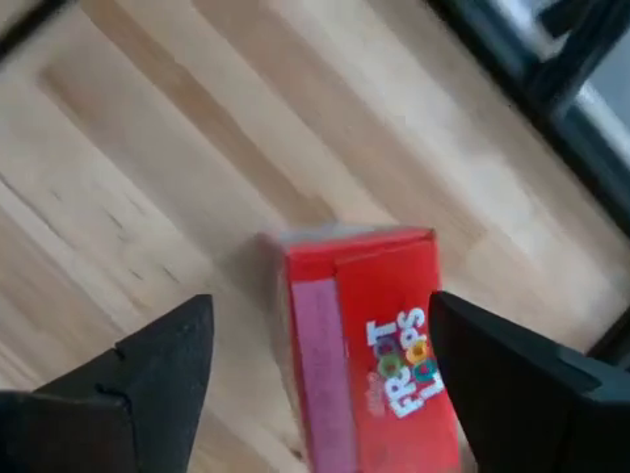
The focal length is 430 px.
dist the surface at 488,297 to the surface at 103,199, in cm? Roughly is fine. 22 centimetres
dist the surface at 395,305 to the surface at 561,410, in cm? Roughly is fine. 5 centimetres
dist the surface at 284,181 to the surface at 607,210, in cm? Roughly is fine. 19 centimetres
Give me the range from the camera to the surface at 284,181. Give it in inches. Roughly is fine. 9 inches
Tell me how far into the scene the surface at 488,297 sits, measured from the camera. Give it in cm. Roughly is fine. 25 centimetres
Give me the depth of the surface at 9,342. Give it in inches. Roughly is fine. 8 inches
